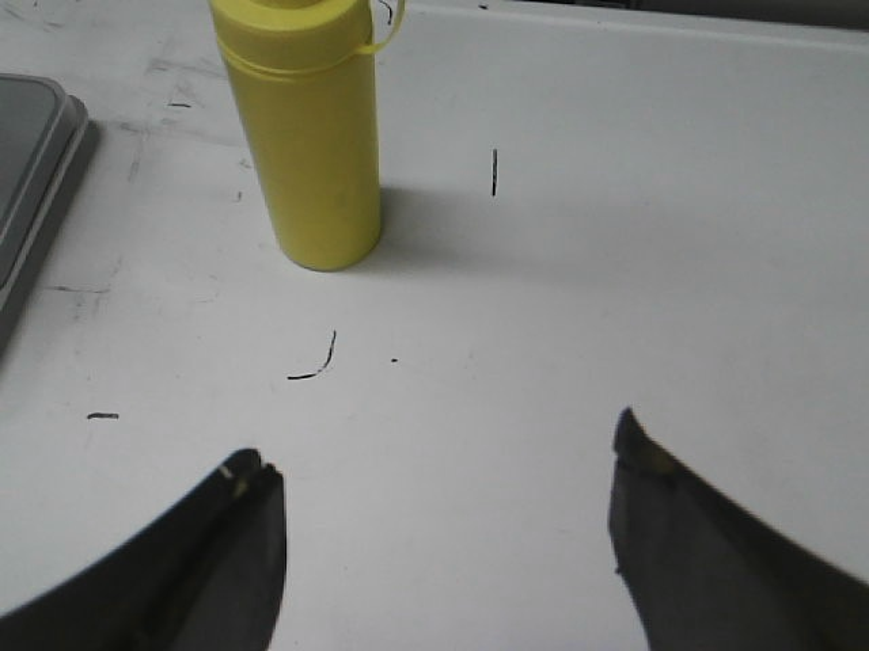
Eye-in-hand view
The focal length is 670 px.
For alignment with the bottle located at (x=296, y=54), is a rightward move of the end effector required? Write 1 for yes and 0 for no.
0
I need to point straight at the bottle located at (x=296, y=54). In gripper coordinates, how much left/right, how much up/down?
left by 2.1in, up by 2.8in
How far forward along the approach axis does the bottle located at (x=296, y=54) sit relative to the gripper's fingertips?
about 6.6in
